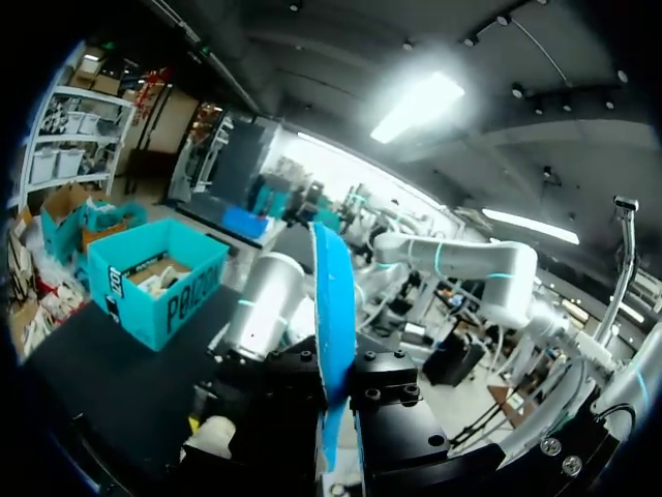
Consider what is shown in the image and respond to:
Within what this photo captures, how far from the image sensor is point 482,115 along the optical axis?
5.752 feet

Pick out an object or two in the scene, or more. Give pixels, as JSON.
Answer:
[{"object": "black tabletop", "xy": [84, 374]}, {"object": "blue insole", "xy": [333, 301]}]

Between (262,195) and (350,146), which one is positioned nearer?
(262,195)

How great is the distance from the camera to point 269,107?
365.7 cm

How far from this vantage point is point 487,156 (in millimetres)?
2575

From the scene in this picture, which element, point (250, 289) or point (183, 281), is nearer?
point (250, 289)

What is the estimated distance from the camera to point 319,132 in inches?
164.97

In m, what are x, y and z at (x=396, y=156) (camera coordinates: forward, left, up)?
(4.256, -1.275, 2.100)

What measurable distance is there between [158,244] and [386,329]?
226.7 centimetres

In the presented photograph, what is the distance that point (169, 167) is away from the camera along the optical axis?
2871 mm

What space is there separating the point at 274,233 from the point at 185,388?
61.19 inches

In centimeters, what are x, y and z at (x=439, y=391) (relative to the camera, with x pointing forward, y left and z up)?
(174.3, -104.2, -140.5)

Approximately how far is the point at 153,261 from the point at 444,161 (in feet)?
14.76

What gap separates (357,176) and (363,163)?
0.35m

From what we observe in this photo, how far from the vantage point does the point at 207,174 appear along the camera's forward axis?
312.5 centimetres

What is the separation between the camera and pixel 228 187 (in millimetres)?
1572

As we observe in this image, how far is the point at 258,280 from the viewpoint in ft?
1.20

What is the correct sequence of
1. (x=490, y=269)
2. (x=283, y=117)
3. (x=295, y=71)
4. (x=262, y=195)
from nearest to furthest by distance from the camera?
1. (x=490, y=269)
2. (x=262, y=195)
3. (x=295, y=71)
4. (x=283, y=117)
